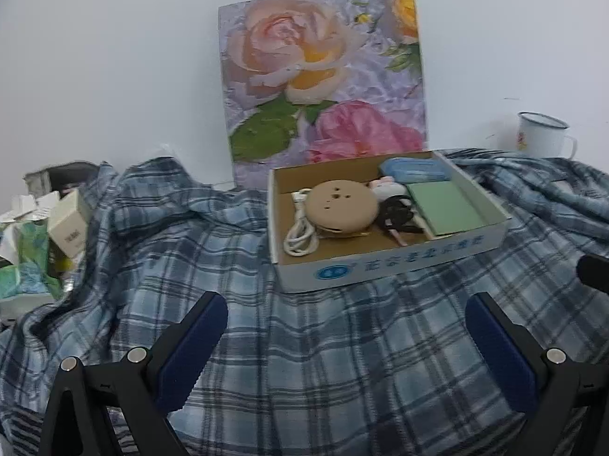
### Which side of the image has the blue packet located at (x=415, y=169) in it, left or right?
Right.

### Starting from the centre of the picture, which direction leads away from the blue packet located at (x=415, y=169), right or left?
Left.

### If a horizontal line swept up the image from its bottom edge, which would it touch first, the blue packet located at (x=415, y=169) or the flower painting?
The blue packet.

